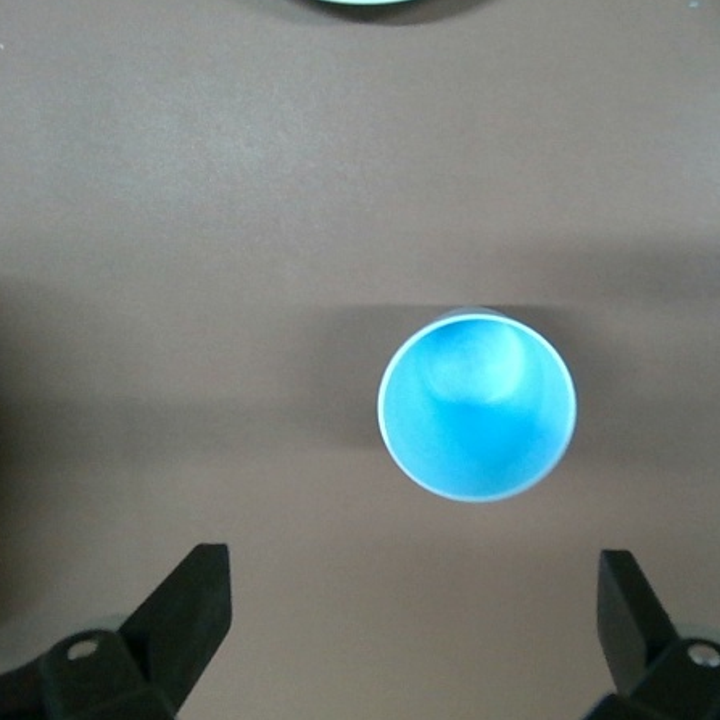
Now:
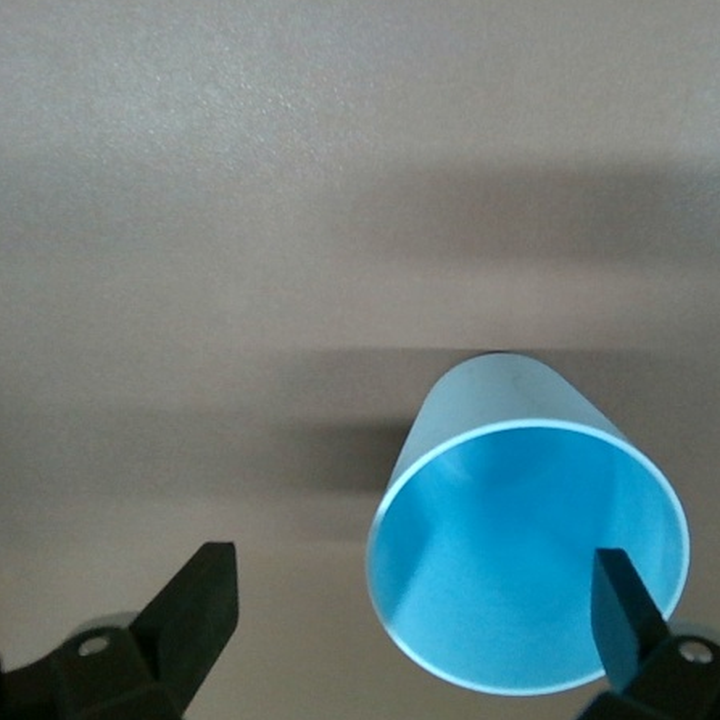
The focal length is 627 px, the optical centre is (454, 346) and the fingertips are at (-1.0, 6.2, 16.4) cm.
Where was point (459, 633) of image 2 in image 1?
[445, 468]
